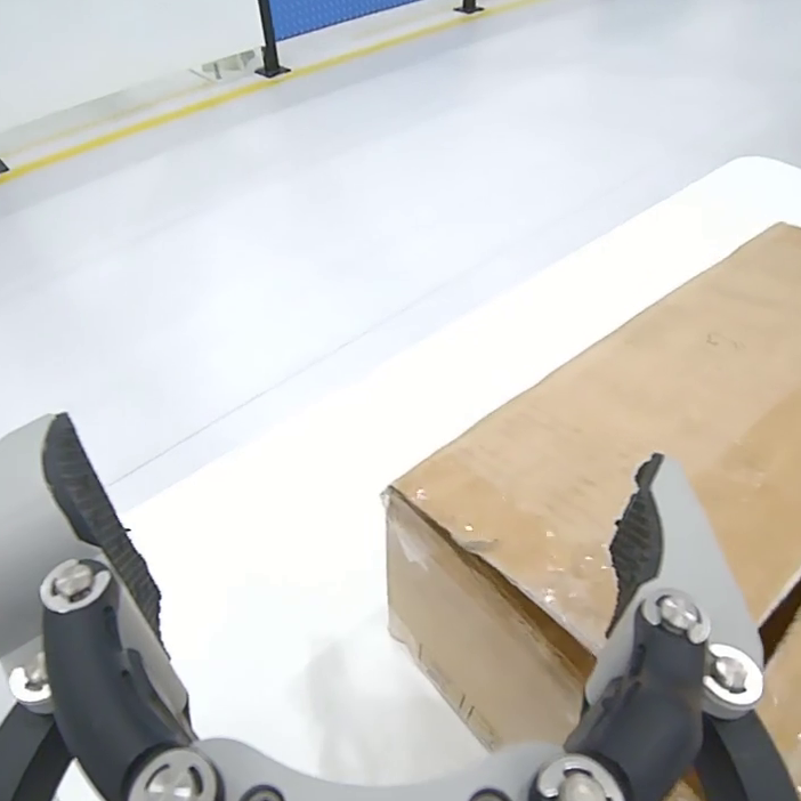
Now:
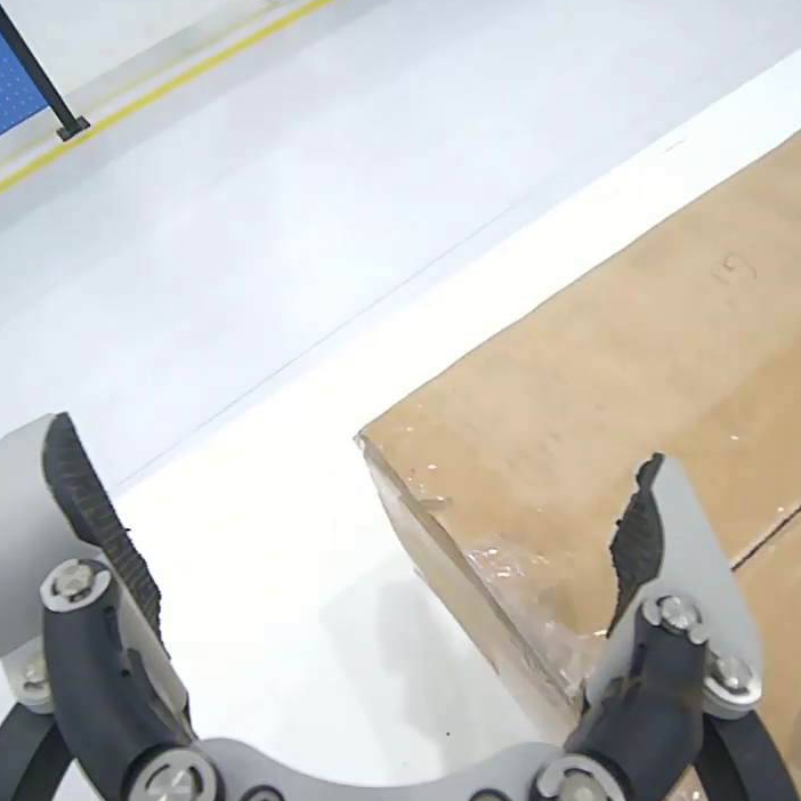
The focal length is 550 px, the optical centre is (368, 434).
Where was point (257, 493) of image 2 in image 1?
[215, 551]
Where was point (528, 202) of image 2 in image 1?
[449, 287]
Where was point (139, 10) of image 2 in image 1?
[75, 67]
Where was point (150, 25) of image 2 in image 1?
[84, 83]
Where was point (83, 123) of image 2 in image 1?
[1, 167]
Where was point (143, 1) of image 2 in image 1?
[80, 59]
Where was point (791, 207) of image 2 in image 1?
[754, 295]
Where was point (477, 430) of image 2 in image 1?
[511, 479]
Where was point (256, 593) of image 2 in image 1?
[215, 663]
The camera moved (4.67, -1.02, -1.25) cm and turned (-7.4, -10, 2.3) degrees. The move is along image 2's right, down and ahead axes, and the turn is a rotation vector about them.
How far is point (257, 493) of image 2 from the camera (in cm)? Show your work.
Same point in image 1: (215, 551)
Lens distortion: small
Without the rotation = (215, 551) rotated by (7.4, 10, -2.3) degrees = (320, 480)
Shift in x = 320 − 257 = 63 px
Pixels from centre = 320 − 368 = -48 px
Depth = (focal length × move right − pixels from centre × move ahead) ÷ shift = (550 × 4.67 − (-48) × (-1.25)) ÷ 63 = (2568.5 − 60) ÷ 63 = 2508.5 ÷ 63 = 39.8 cm
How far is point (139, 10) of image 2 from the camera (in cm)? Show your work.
Same point in image 1: (75, 67)
Lens distortion: too large to triangulate
Depth by eye ≈ 225.9 cm
